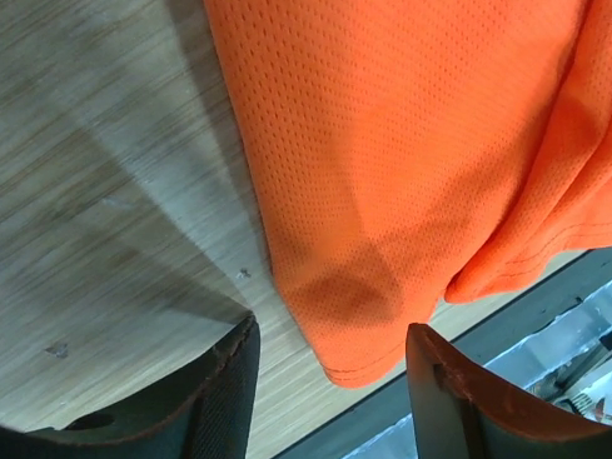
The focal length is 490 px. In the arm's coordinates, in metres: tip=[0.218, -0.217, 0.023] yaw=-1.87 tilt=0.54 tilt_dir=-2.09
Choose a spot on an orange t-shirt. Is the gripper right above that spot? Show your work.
Orange t-shirt: at (454, 124)
Where the gripper would land: (335, 325)
Gap right in the image ~ 0.035 m
Gap up in the image ~ 0.058 m
Image right, in the arm's axes = (cos(yaw), sin(yaw)) = (cos(-1.87), sin(-1.87)) = (-0.295, -0.956)
Image up, in the arm's axes = (-sin(yaw), cos(yaw)) = (0.956, -0.295)
Move = gap right * image right + gap up * image up = 0.035 * (-0.295, -0.956) + 0.058 * (0.956, -0.295) = (0.045, -0.051) m
Target = tip + move = (0.218, -0.217) + (0.045, -0.051) = (0.263, -0.268) m
Distance to move = sqrt(0.045**2 + (-0.051)**2) = 0.068 m
Lined up (within 0.02 m)? 0.068 >= 0.02, so no
